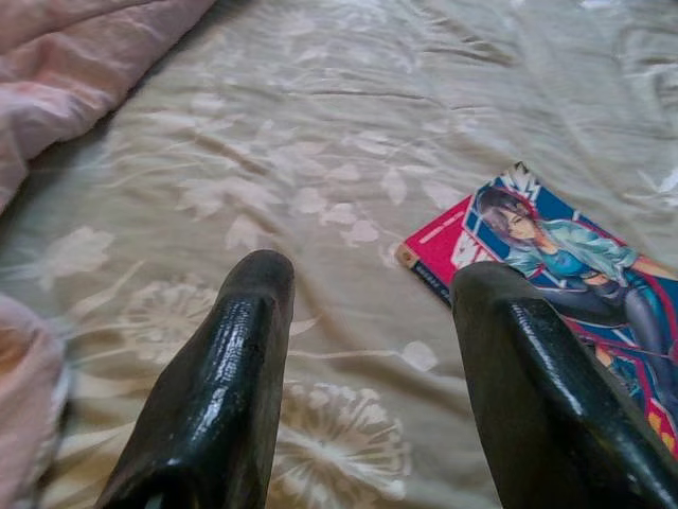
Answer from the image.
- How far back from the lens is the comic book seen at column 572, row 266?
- 11.9 inches
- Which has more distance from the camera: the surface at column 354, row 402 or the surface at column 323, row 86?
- the surface at column 323, row 86
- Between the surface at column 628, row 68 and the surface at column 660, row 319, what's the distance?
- 15.6 inches
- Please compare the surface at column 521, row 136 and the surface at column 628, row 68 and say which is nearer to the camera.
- the surface at column 521, row 136
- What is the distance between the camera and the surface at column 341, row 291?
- 10.7 inches
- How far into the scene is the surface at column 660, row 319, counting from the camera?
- 11.2 inches
